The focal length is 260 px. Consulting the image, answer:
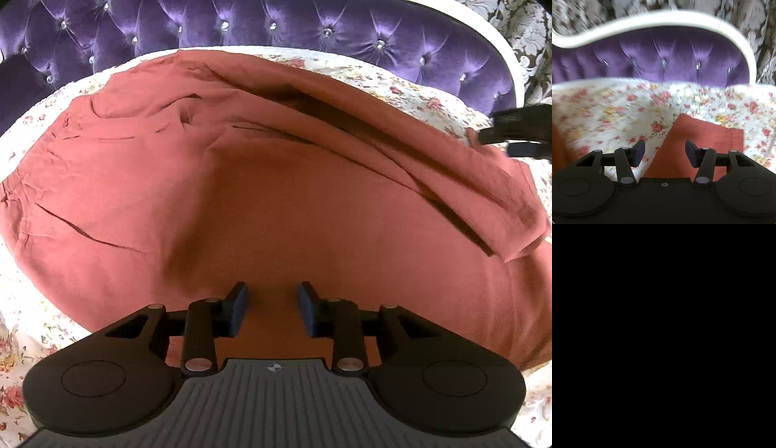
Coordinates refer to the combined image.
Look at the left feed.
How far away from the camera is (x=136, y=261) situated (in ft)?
0.506

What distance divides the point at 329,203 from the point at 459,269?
0.394ft

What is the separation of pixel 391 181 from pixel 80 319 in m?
0.261

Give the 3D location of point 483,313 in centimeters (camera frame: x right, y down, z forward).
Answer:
(16.4, 6.4, 14.9)

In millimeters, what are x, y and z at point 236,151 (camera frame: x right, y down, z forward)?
(-31, -64, 197)

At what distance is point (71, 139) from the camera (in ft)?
0.693

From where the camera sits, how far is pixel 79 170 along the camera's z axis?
189 mm

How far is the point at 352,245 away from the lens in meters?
0.171

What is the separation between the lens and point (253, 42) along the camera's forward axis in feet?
1.246

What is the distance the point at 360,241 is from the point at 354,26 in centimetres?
40.0

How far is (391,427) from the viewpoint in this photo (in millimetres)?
37

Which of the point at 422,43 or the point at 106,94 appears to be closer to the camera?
the point at 106,94

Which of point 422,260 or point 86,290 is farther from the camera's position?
point 422,260

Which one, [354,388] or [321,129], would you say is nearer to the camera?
[354,388]

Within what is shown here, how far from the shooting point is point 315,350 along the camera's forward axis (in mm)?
136

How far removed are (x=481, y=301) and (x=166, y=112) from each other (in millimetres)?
323

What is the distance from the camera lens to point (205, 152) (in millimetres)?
194
